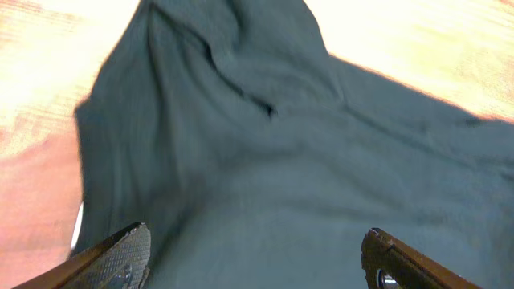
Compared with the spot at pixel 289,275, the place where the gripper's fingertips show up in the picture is higher.
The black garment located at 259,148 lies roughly 6 inches from the fingertips.
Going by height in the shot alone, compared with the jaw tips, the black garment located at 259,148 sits higher.
